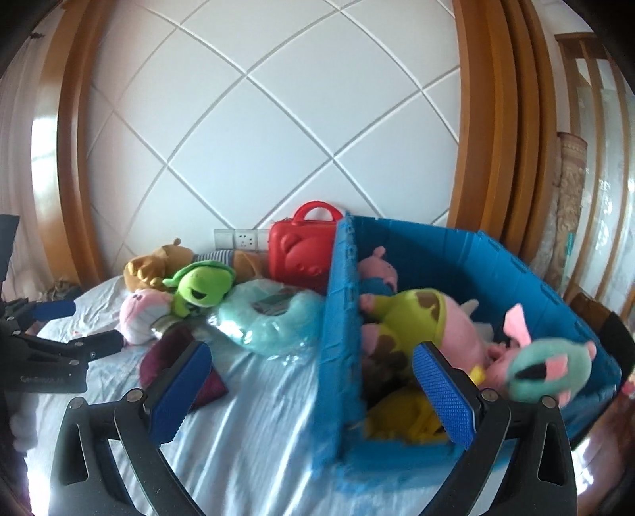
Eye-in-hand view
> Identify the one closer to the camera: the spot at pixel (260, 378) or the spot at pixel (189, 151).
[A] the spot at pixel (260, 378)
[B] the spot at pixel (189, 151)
[A]
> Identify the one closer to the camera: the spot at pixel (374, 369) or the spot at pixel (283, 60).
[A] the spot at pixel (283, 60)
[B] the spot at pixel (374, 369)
[B]
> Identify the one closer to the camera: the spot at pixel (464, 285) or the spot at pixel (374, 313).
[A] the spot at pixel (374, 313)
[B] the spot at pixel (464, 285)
[A]
